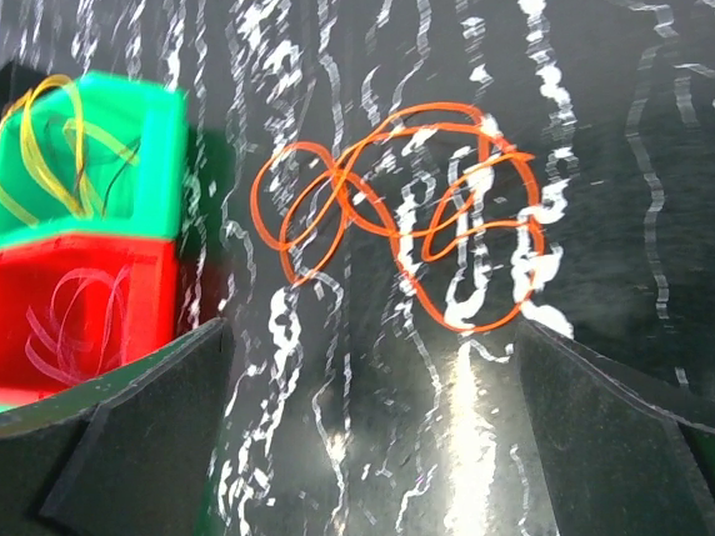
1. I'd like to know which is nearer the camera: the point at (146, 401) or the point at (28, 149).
point at (146, 401)
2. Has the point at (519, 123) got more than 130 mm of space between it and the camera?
yes
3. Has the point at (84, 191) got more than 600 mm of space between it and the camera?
no
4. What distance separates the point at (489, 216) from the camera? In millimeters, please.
264
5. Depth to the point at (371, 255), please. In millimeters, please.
302
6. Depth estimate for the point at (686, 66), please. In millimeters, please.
221
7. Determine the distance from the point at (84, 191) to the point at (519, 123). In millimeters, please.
326
